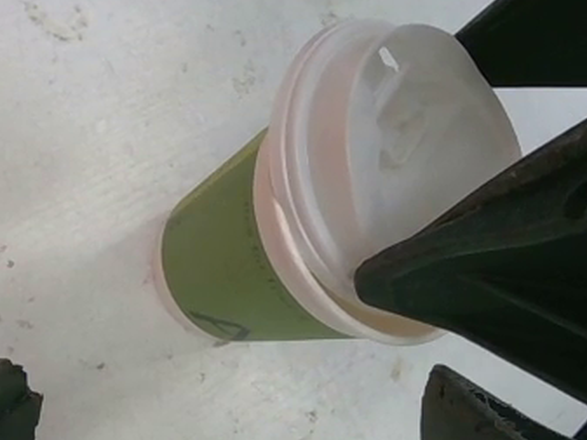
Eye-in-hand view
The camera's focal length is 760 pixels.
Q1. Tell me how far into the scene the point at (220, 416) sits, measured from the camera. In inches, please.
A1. Around 11.9 inches.

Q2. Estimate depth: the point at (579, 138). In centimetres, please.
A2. Depth: 14.5 centimetres.

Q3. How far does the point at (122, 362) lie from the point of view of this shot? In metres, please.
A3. Close to 0.284 metres.

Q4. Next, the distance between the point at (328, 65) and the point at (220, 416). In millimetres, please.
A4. Around 158 millimetres, point to point.

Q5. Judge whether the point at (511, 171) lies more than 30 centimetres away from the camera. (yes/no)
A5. no

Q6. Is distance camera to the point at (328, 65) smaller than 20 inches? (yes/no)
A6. yes

